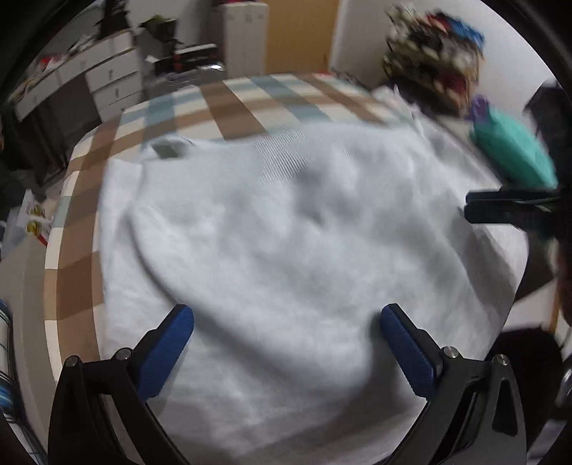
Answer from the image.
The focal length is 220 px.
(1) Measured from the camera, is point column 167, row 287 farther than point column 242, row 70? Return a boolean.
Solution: False
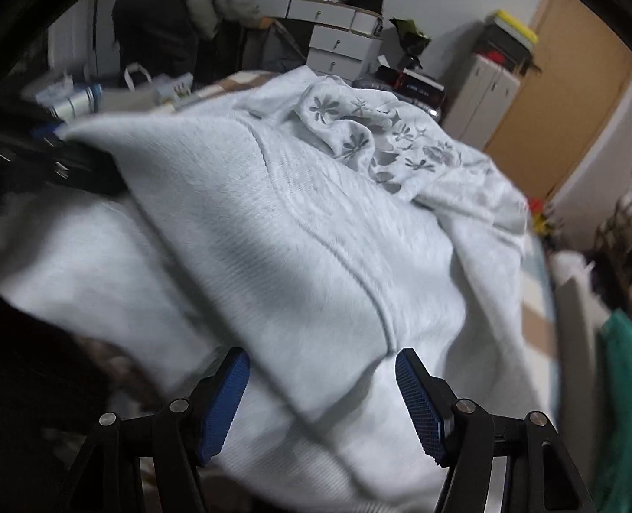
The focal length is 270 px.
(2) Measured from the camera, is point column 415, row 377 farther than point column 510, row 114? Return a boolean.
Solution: False
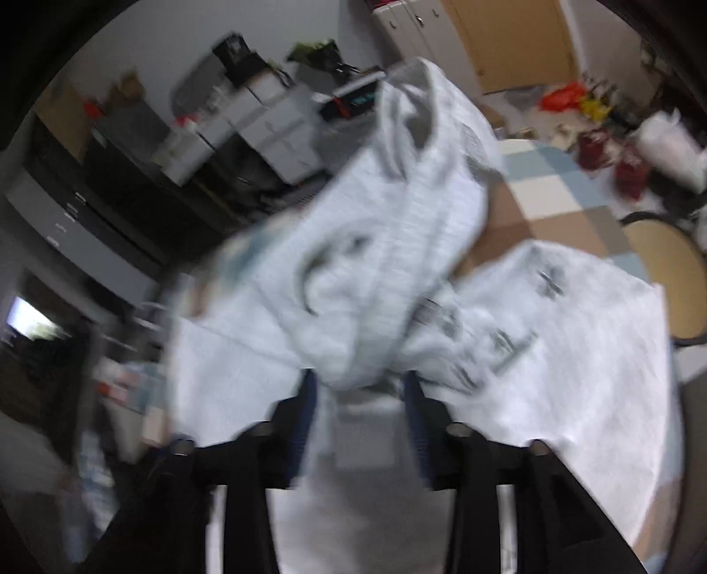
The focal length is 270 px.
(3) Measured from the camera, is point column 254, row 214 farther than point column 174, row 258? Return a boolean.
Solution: False
